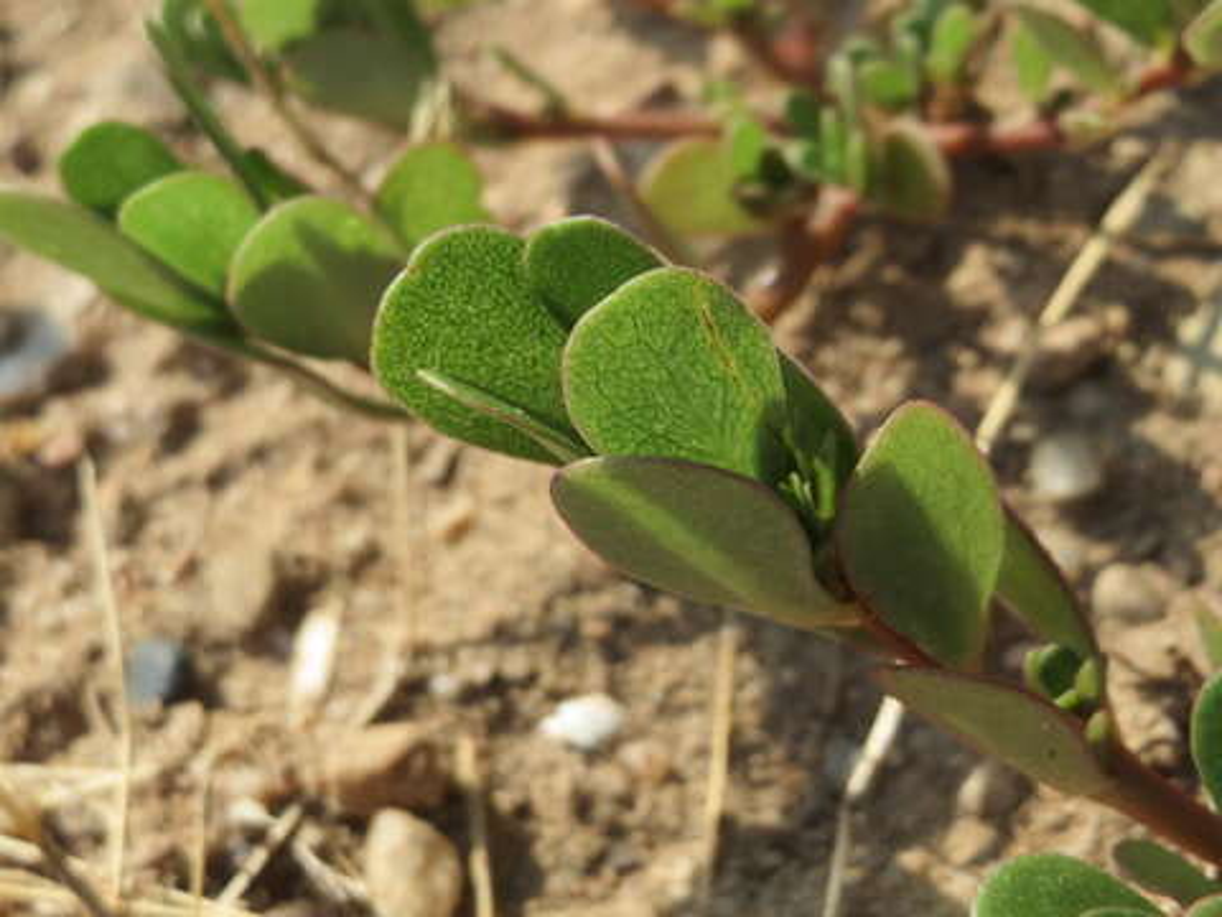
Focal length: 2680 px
**delta depth the point at (77, 362) vs the point at (599, 788)? I need it in cm. Tell me briefly.**
3.7 centimeters behind.

**Say the depth of the twig on soil located at (113, 666). I need it in cm. Tell me briefly.**
Roughly 18.0 centimeters from the viewpoint.

**please estimate depth for the small rock located at (584, 722)
I need it in cm. Tell me briefly.**
Around 17.0 centimeters.

**Give me the depth of the point at (1039, 322). I need it in cm. Tell me briefly.**
18.4 centimeters or so.

**Is the point at (260, 615) less than 9 centimeters from the camera? Write 1 for yes and 0 for no.**
0

